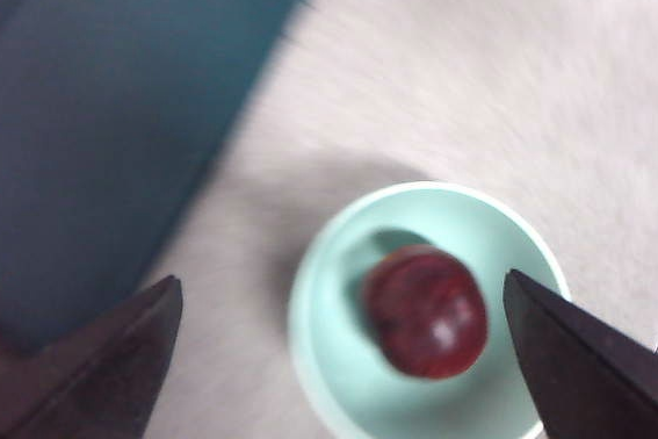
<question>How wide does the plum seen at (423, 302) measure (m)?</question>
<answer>0.050 m</answer>
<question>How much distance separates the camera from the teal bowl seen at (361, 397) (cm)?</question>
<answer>25.2 cm</answer>
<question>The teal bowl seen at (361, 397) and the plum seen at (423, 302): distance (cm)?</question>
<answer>6.3 cm</answer>
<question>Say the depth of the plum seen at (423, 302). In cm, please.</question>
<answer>22.6 cm</answer>
